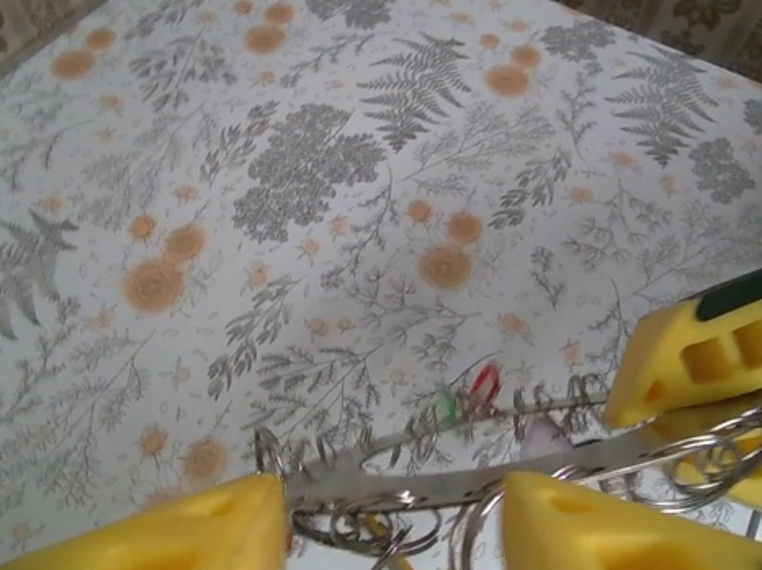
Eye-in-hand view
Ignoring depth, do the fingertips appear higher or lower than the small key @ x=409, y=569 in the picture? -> The fingertips are higher in the picture.
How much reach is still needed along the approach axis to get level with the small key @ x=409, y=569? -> 7.7in more.
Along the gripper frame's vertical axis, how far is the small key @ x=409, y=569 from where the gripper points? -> Looks like 10.1in down.
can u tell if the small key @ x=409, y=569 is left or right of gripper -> That's right.
